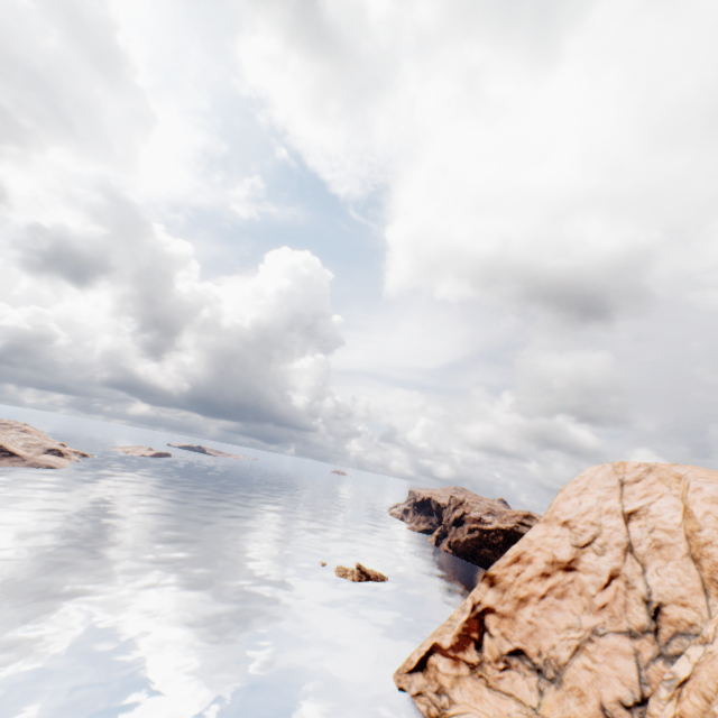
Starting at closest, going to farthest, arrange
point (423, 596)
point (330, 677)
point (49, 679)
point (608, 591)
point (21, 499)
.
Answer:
point (49, 679)
point (608, 591)
point (330, 677)
point (423, 596)
point (21, 499)

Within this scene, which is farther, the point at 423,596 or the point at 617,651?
the point at 423,596

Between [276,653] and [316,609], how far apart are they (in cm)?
1299

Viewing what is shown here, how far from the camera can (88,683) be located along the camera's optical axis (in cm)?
3009

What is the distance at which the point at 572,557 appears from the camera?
40.1m

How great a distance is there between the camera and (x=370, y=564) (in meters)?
76.8

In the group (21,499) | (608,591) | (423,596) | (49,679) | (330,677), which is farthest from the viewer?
(21,499)

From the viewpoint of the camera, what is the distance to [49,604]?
40188 millimetres

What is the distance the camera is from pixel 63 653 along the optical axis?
108 feet

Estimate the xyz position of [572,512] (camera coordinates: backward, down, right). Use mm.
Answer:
(-43625, 18609, 25971)

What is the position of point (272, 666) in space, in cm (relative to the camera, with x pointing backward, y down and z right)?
(-3681, 3158, -892)

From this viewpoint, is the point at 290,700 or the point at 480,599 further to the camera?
the point at 480,599

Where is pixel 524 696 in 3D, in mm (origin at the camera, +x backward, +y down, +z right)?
(-34938, 32808, 16104)

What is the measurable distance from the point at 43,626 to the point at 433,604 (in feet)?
176

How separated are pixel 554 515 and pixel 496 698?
20234 millimetres

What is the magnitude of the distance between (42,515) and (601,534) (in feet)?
301

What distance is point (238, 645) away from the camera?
3934 cm

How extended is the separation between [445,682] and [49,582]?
48252mm

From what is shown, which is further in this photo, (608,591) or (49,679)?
(608,591)

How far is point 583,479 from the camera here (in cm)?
4594

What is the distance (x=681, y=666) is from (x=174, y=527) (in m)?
82.5

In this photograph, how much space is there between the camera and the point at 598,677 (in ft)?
98.9

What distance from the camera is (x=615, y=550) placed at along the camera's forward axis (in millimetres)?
36688
